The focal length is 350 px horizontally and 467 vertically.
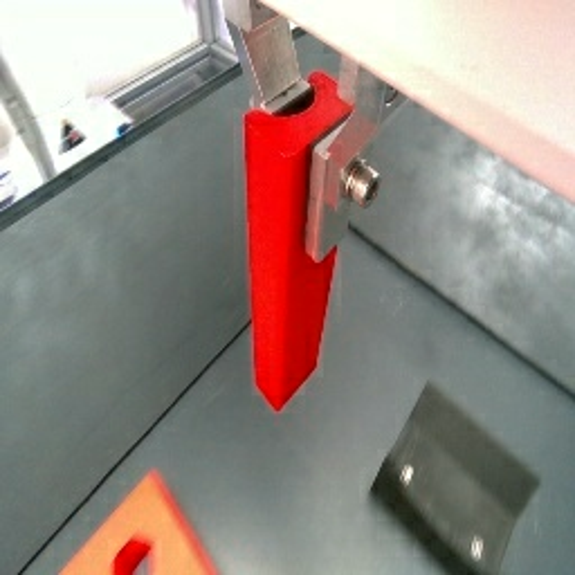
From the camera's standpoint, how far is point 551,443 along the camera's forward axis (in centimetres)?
38.4

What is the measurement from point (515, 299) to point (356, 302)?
0.641 ft

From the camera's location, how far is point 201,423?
40.3 cm

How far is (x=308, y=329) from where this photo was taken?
0.199m

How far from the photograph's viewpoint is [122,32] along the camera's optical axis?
776mm

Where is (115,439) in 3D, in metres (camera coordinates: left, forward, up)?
(0.177, 0.375, -0.120)

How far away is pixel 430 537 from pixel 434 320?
217mm

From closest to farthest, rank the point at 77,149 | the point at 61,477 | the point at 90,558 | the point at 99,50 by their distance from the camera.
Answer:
1. the point at 90,558
2. the point at 61,477
3. the point at 77,149
4. the point at 99,50

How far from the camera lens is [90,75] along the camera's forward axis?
0.760m

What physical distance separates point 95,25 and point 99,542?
0.758 metres

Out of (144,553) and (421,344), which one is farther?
(421,344)

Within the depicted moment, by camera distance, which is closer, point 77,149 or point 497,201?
point 497,201

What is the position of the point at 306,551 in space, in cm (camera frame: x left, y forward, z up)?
(-2.5, 33.9, -19.0)

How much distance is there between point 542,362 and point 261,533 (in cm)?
36.1

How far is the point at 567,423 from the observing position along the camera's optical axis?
1.296ft

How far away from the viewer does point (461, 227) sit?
46.6 cm

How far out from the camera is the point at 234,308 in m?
0.451

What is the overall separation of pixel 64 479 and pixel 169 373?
12.6 centimetres

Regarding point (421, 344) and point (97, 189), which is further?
point (421, 344)

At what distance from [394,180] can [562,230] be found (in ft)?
0.678

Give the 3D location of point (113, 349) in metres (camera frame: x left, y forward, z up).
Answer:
(0.178, 0.373, -0.047)

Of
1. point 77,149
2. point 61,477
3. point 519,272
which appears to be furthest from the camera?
point 77,149

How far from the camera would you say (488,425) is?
0.395 metres
